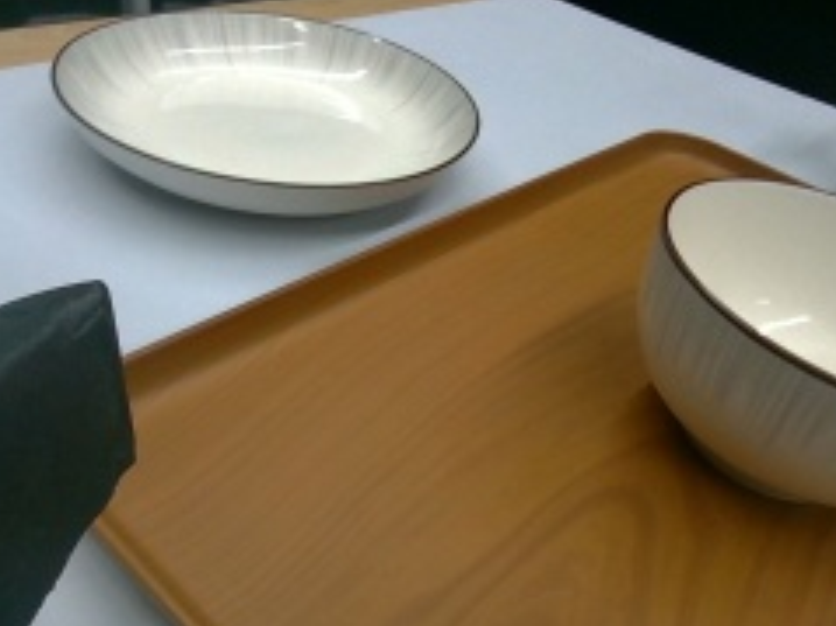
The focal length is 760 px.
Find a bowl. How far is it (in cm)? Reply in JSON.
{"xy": [274, 113], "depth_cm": 36.8}
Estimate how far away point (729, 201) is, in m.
0.252
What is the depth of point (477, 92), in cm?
45.7
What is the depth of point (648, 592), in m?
0.194
